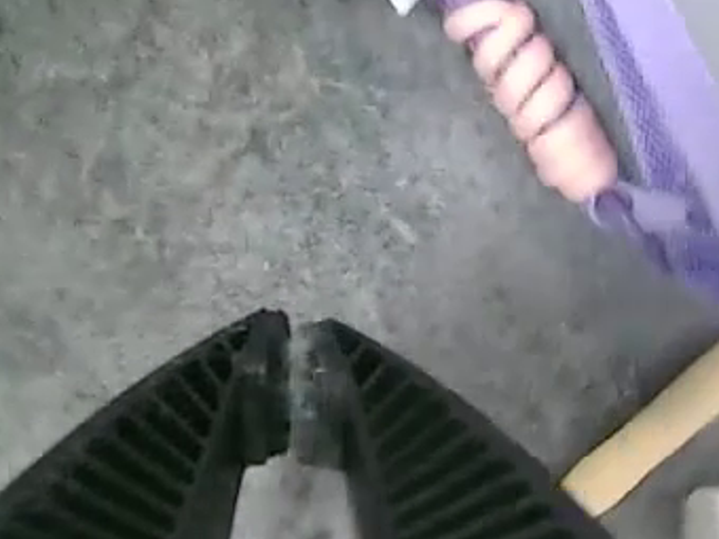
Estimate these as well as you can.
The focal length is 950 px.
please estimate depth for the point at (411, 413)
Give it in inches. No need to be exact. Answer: That's 4 in.
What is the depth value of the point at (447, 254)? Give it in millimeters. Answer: Roughly 201 mm.
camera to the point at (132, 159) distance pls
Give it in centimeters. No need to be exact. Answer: Somewhere near 19 cm.
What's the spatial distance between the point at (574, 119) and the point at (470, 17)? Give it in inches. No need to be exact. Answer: Around 1 in.
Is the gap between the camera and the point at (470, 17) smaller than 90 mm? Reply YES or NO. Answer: NO
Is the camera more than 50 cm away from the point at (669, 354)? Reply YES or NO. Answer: NO
